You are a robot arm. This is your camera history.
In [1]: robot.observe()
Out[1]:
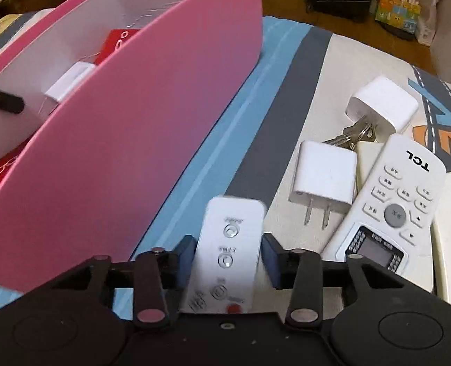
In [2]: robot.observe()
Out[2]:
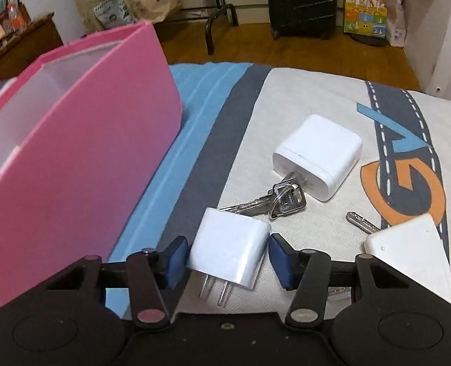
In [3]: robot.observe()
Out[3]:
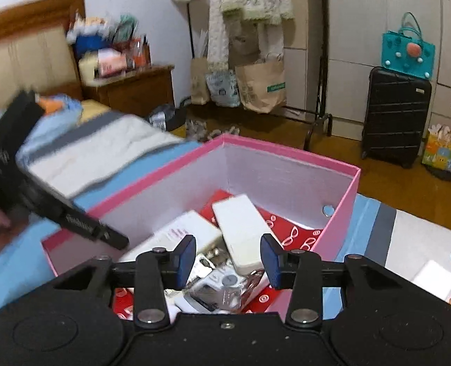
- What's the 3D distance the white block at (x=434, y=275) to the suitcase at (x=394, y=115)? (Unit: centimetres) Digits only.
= 120.7
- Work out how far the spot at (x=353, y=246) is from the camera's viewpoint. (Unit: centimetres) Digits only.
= 31.1
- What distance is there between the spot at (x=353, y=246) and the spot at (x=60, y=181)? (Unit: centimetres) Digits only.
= 60.0
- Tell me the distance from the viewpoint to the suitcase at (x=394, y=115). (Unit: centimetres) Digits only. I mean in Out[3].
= 112.7
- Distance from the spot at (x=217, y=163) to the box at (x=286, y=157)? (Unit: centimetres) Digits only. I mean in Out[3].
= 11.3
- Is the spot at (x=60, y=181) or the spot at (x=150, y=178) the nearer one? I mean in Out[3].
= spot at (x=150, y=178)
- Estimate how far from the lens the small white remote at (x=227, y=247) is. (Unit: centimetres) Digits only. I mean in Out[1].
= 12.6
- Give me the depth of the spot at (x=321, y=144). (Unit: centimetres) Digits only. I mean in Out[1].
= 17.6
